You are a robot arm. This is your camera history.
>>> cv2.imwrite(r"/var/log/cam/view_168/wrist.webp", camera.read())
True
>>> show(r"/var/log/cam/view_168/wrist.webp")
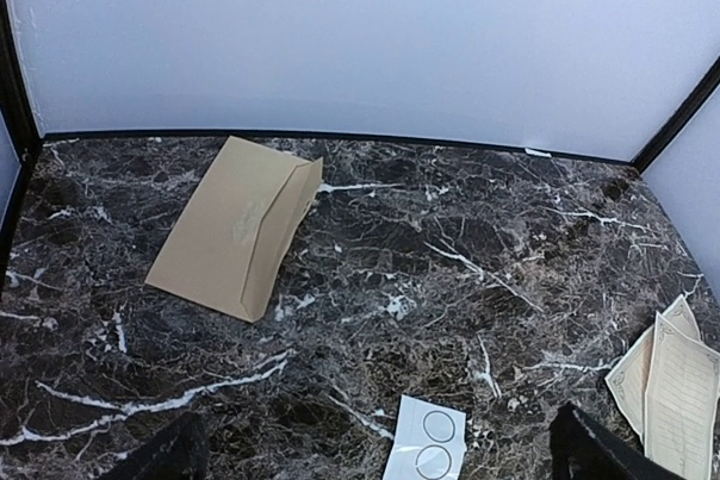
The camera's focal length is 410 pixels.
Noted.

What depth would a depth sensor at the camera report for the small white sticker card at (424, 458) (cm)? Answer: Approximately 31.0 centimetres.
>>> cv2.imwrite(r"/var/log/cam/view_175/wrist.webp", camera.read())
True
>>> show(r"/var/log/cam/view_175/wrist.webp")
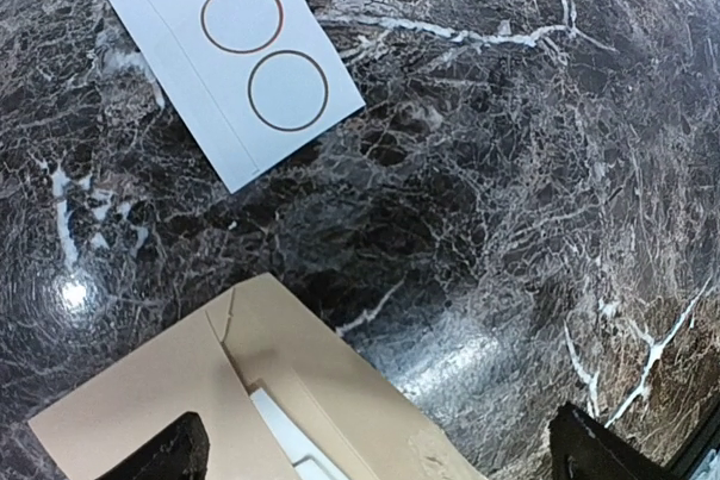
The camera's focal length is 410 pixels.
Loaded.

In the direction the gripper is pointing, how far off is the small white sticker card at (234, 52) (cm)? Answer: Approximately 9.1 centimetres.
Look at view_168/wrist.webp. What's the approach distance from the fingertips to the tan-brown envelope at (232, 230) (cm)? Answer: Approximately 29.6 centimetres.
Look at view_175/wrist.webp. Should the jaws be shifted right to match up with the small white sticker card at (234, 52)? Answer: No.
